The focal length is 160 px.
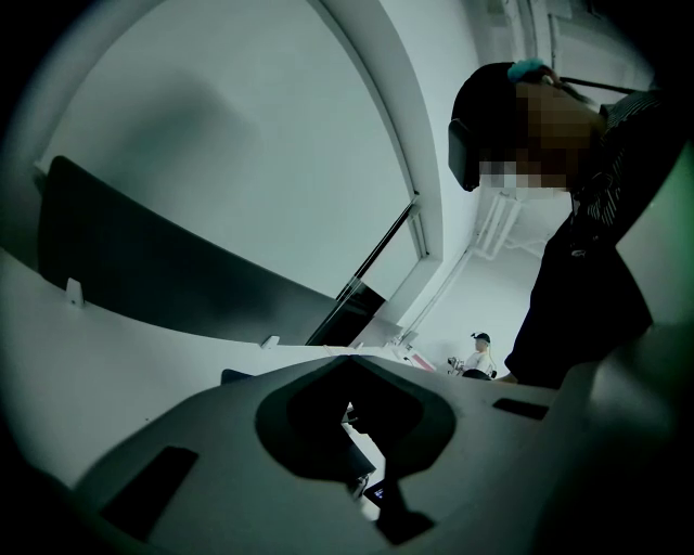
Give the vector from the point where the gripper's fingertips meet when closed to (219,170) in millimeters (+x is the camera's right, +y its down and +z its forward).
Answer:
(-328, -319, 197)

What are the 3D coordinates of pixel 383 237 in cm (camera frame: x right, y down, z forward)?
(20.8, -22.3, 92.6)

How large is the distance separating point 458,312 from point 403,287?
1.369m

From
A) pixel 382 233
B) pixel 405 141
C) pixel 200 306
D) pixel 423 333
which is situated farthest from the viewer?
pixel 423 333

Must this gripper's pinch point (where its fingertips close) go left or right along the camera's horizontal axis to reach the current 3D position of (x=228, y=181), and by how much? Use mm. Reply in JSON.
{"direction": "left", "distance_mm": 318}

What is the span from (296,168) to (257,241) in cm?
26.0

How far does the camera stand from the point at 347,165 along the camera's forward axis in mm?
537

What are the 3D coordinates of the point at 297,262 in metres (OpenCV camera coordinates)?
(-0.202, -0.054, 0.647)

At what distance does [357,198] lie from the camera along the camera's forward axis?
26.00 inches

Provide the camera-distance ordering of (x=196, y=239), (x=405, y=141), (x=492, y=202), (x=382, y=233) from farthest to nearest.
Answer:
(x=492, y=202) → (x=382, y=233) → (x=405, y=141) → (x=196, y=239)

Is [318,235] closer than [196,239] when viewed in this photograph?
No

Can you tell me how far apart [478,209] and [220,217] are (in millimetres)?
2564

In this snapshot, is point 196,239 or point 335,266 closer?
point 196,239

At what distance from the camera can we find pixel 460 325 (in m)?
2.194

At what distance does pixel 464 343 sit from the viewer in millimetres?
2099

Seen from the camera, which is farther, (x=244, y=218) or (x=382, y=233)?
(x=382, y=233)

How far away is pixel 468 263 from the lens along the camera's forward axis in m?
2.361

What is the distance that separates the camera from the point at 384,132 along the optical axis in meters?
0.537

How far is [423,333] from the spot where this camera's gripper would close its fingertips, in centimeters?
273.0

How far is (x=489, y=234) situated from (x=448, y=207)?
1643 millimetres

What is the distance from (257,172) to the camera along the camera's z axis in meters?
0.374

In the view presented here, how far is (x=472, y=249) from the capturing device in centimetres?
228.5

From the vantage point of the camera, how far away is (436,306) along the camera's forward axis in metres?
2.429

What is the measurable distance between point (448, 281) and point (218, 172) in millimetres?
2746

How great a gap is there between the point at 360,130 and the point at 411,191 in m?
0.513

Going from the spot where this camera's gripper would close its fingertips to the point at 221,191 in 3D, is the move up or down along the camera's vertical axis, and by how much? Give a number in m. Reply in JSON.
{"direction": "up", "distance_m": 0.276}

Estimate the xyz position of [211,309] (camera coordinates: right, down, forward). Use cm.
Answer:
(-31.8, 7.8, 31.8)
